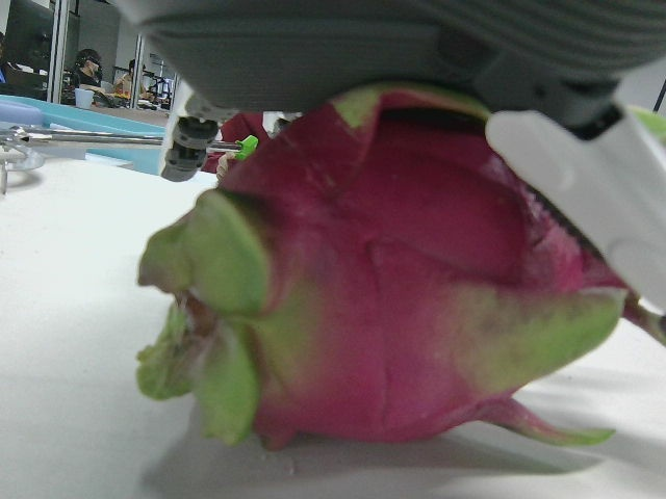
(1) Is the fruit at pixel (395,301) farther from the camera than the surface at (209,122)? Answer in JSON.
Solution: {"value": false}
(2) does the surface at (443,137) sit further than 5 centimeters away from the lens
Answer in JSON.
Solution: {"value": true}
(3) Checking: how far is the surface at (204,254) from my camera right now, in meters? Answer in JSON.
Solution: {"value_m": 0.093}
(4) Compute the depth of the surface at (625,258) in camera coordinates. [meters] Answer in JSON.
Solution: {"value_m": 0.081}
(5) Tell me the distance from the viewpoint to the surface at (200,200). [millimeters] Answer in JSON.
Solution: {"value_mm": 95}
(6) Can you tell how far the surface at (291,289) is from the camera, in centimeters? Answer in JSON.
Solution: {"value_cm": 9.6}
